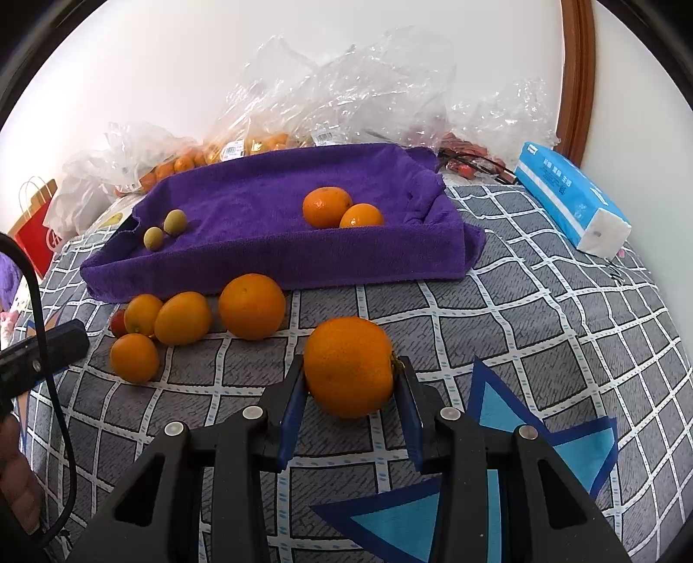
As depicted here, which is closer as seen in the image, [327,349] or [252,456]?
[252,456]

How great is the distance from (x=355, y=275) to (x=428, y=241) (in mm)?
52

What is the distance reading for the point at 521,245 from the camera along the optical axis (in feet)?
0.664

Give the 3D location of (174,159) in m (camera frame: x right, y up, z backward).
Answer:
(-0.330, 0.254, -0.369)

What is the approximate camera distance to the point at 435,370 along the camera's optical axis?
131 millimetres

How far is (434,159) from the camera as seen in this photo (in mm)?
307

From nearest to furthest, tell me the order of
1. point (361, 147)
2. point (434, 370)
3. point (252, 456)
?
point (252, 456) < point (434, 370) < point (361, 147)

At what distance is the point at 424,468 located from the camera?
0.064 metres

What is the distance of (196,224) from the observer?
0.241 meters

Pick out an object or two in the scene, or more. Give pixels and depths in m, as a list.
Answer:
- purple towel-lined tray (277, 254): 0.161 m

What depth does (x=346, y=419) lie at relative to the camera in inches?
4.48

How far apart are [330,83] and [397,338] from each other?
39.0 cm

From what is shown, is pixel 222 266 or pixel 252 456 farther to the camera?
pixel 222 266

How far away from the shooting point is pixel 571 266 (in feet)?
0.563

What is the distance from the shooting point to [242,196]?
27.7cm

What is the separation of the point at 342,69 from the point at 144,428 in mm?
461

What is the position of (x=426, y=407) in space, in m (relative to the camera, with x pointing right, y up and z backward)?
(0.025, -0.037, -0.082)

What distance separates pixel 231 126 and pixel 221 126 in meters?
0.025
